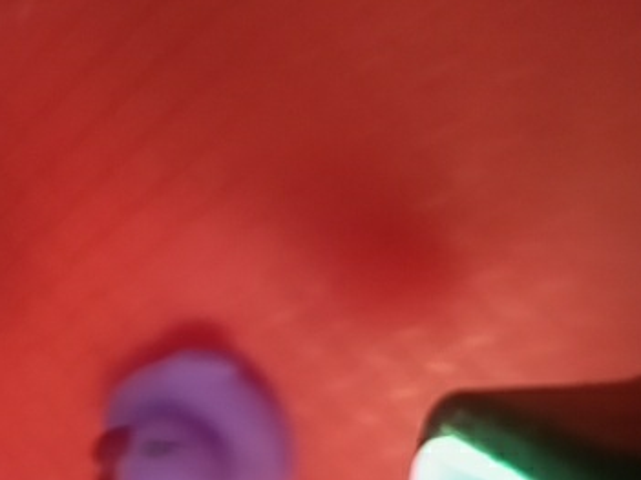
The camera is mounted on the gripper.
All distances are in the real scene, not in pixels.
* **the point at (499,280) → the point at (304,11) length:** 2 inches
* **the point at (276,395) → the point at (587,291) length:** 2 inches
* **the point at (565,364) → the point at (0,55) length:** 4 inches
* **the point at (499,280) distance from viewpoint:** 4 inches
